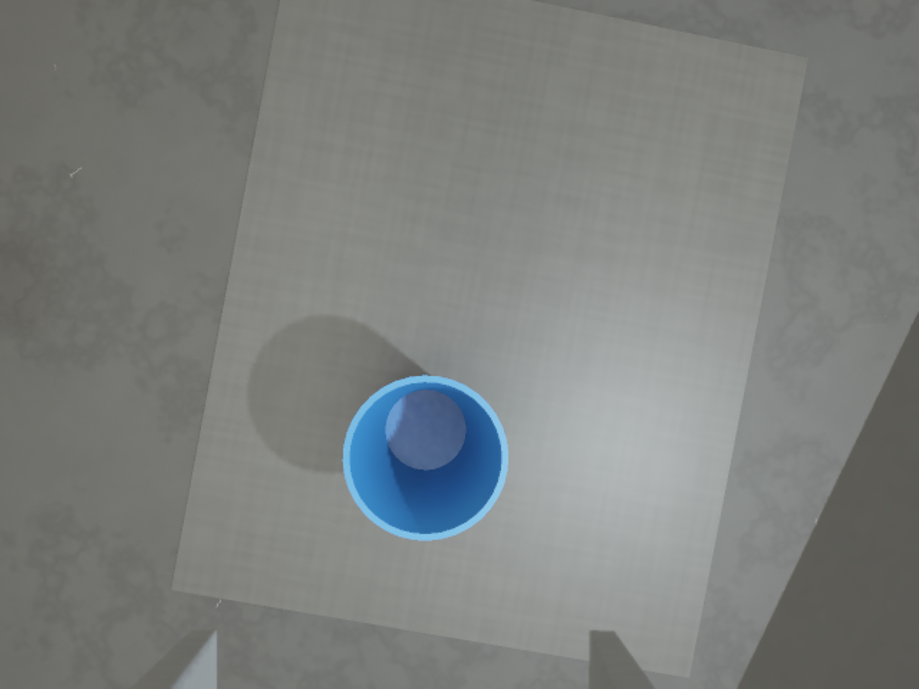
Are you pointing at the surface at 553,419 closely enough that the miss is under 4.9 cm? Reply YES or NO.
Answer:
NO
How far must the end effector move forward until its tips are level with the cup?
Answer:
30 cm
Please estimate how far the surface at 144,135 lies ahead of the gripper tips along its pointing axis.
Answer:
30 cm
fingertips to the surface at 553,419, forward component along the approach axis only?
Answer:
31 cm
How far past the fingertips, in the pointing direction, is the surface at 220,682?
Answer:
30 cm
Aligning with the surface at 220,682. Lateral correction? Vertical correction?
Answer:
13 cm left, then 14 cm down
